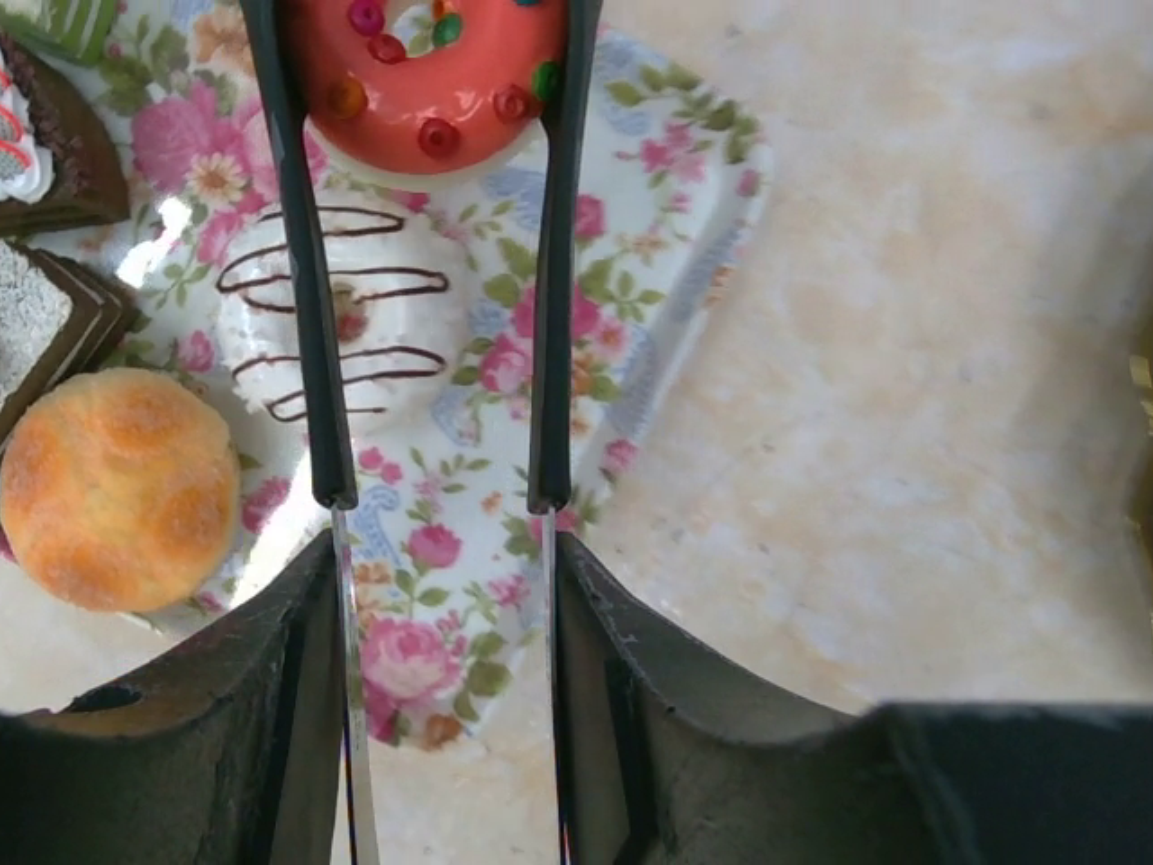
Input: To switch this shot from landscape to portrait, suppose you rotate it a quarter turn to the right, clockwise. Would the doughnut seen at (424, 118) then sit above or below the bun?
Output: Below.
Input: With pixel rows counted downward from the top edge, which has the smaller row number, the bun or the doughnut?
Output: The doughnut.
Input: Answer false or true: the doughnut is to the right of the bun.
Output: True.
